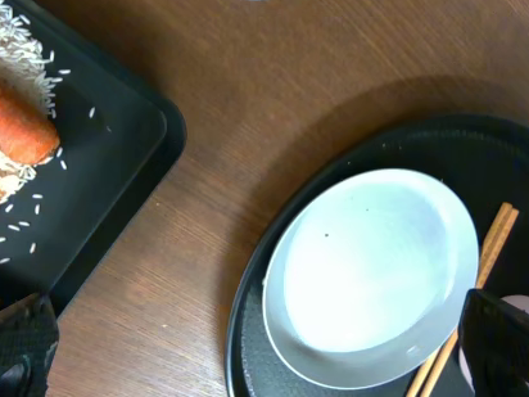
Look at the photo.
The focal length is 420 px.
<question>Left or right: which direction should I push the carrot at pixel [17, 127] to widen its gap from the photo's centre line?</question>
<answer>left</answer>
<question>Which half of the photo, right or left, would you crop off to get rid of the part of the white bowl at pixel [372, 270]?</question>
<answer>right</answer>
